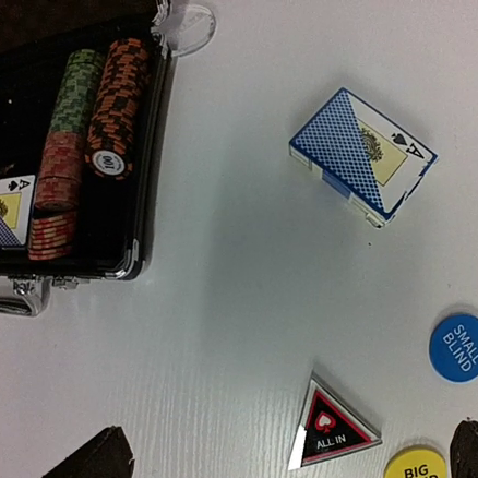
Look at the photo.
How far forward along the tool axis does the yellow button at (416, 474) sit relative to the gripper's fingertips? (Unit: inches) 3.2 inches
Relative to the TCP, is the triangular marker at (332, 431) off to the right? Yes
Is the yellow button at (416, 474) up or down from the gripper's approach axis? Down
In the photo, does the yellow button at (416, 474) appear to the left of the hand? No
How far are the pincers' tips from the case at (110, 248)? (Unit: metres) 0.215 metres
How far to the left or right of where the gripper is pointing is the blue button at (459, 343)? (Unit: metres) Right 0.125 metres
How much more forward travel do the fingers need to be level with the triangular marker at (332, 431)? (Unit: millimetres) 105 millimetres
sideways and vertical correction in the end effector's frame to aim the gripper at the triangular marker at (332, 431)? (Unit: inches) Right 1.2 inches, down 4.9 inches
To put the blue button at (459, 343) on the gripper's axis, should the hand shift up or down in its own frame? Down
